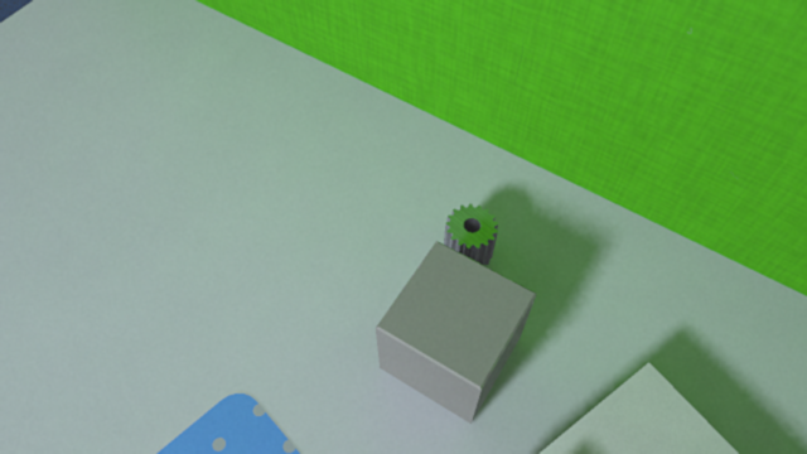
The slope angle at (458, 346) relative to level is 0°.
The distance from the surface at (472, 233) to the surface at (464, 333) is 6.1 cm.
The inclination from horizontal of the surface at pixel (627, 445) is 0°.
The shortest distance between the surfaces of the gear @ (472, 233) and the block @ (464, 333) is 1.5 cm.
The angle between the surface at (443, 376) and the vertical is 0°.
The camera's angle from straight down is 32°.
